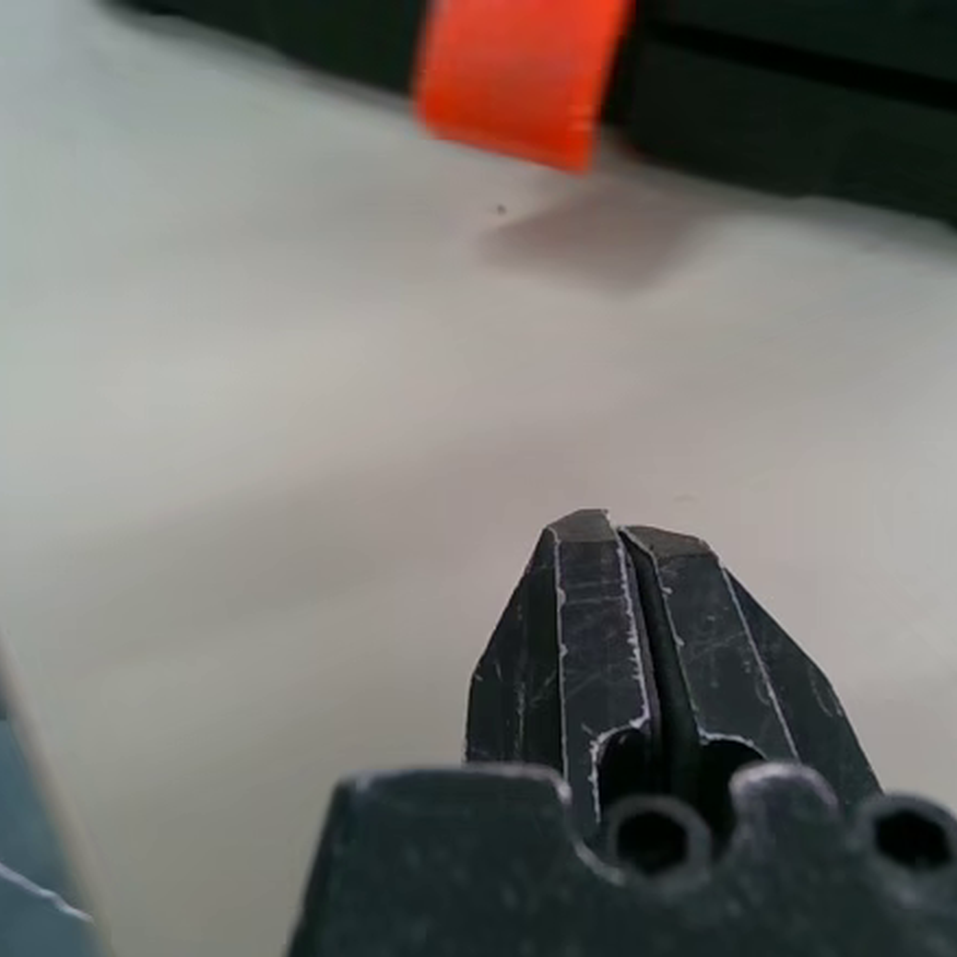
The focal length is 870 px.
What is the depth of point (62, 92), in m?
0.168
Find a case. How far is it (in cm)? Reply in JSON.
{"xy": [914, 110], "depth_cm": 14.9}
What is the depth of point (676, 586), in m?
0.081
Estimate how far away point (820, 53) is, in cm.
14.6
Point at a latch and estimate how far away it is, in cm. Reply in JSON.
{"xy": [516, 64], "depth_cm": 13.4}
